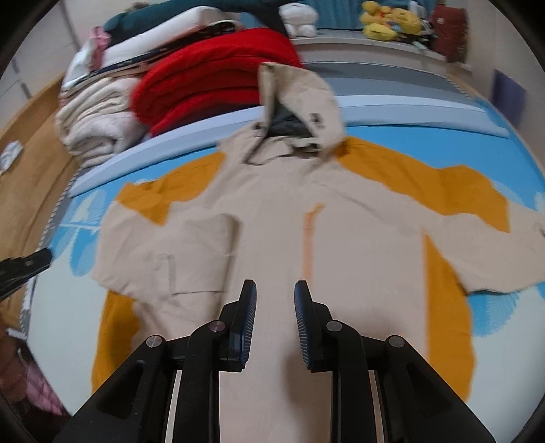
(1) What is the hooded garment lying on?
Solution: It is lying on a bed with a blue-and-white sheet.
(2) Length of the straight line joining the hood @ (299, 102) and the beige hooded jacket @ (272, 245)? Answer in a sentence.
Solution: Going straight from the hood @ (299, 102) to the beige hooded jacket @ (272, 245) covers 35.1 centimetres.
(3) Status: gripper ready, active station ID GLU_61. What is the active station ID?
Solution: The active station ID is GLU_61.
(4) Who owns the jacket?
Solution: Can't tell from the photo.
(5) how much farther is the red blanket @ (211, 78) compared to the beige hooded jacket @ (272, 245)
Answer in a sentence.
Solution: Measured from the camera, the red blanket @ (211, 78) sits behind the beige hooded jacket @ (272, 245) by 15.9 centimetres.
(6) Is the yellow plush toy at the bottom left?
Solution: No, the yellow plush toy is at the top right of the photo.
